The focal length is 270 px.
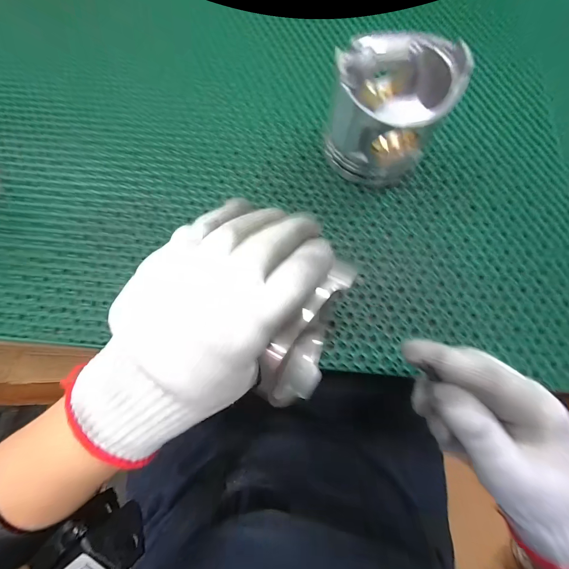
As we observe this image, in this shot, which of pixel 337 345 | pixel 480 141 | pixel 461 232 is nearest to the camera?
pixel 337 345

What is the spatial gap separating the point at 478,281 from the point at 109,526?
1.186 ft

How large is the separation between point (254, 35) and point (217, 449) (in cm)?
56.1

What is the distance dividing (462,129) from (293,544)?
459 millimetres

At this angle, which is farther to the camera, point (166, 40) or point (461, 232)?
point (166, 40)

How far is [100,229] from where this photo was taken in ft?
1.00

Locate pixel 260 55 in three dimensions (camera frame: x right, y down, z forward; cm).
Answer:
(-3.2, -30.8, 35.9)

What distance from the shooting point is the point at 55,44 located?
51.1 centimetres

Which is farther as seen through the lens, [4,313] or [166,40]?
[166,40]

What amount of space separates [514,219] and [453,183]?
7.6cm

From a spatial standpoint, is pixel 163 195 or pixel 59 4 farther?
pixel 59 4

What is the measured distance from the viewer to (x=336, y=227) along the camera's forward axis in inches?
11.77

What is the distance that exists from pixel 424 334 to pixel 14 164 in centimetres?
50.7

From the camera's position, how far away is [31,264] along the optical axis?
0.29 meters

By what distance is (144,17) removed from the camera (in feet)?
1.82

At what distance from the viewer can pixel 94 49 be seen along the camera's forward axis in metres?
0.54

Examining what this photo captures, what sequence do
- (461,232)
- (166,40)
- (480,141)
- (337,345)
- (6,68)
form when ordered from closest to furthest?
1. (337,345)
2. (461,232)
3. (480,141)
4. (6,68)
5. (166,40)

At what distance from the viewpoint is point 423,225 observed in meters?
0.30

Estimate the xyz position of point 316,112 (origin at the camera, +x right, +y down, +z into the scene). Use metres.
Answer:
(0.041, -0.220, 0.341)

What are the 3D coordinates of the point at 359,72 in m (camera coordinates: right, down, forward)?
(0.074, -0.209, 0.263)

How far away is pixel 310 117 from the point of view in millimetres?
339

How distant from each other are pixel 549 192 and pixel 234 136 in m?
0.38

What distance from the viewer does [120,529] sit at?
159mm
